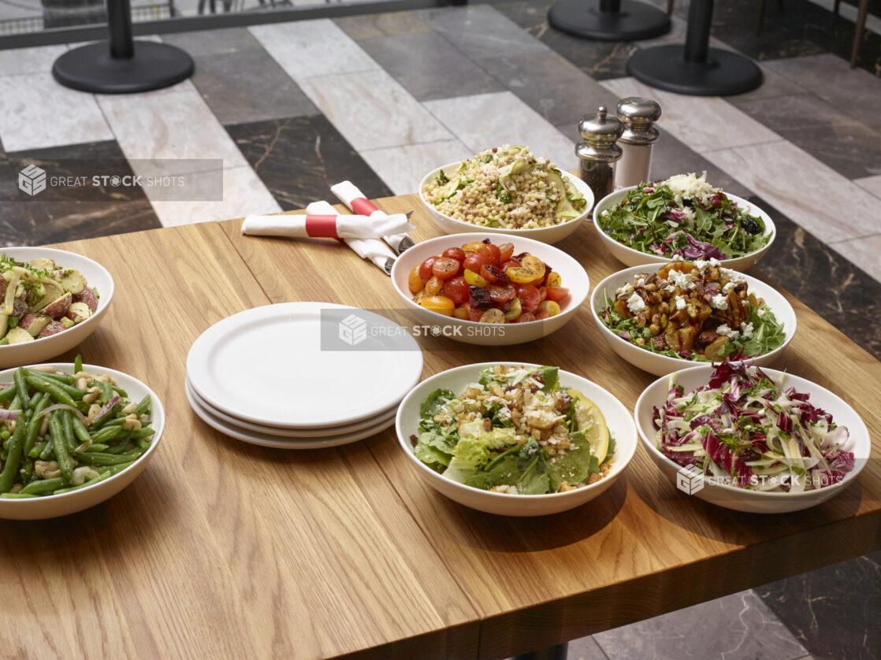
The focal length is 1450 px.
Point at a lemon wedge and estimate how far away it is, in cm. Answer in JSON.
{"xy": [591, 424], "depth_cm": 137.1}
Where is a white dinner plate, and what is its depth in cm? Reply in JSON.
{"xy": [303, 365], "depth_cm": 150.9}
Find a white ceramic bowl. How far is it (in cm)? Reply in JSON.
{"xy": [506, 499], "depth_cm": 128.6}
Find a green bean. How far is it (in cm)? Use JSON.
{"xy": [61, 447], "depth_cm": 128.5}
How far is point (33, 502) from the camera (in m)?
1.257
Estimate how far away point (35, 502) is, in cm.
125.8
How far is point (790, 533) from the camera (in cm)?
133.4
